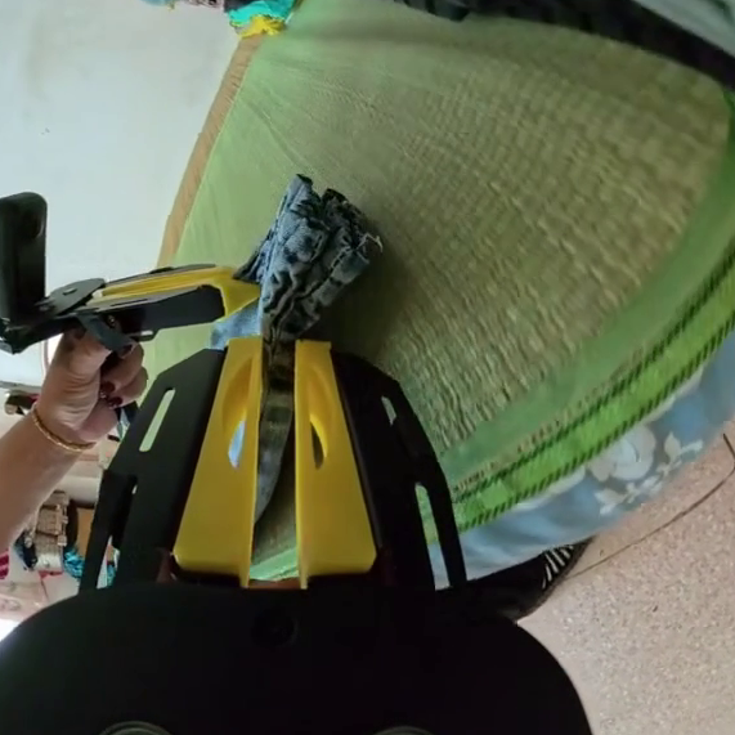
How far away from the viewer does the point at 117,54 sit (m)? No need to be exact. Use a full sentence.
The z-distance from the camera to the point at 117,54 is 0.63 meters.

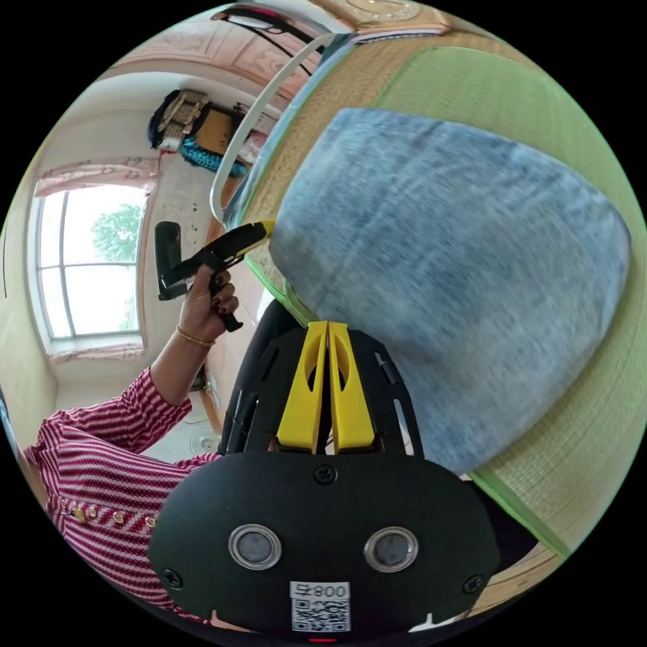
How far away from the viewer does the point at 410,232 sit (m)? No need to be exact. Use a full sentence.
The z-distance from the camera to the point at 410,232 is 0.17 meters.

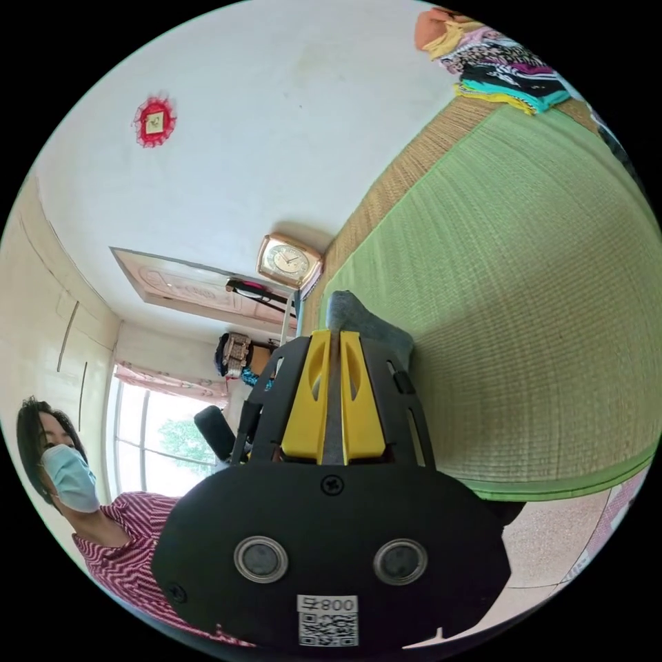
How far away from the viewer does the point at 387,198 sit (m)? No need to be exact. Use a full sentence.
The z-distance from the camera to the point at 387,198 is 0.70 meters.

